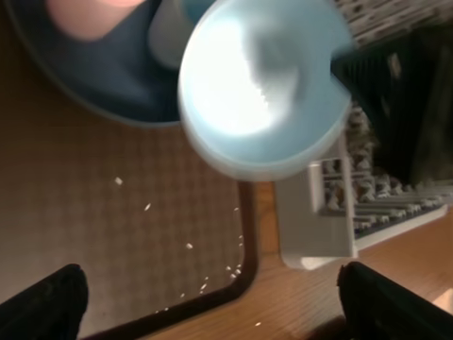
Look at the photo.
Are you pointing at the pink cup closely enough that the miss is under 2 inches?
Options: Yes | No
No
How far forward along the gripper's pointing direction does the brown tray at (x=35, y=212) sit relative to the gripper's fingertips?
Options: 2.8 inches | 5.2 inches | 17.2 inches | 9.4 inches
5.2 inches
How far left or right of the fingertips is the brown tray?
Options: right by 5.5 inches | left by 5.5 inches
left by 5.5 inches
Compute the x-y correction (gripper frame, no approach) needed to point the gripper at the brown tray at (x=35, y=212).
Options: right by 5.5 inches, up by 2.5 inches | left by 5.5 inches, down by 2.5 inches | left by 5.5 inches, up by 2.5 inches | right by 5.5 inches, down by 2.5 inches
left by 5.5 inches, down by 2.5 inches
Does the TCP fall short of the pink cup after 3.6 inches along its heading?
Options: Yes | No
Yes
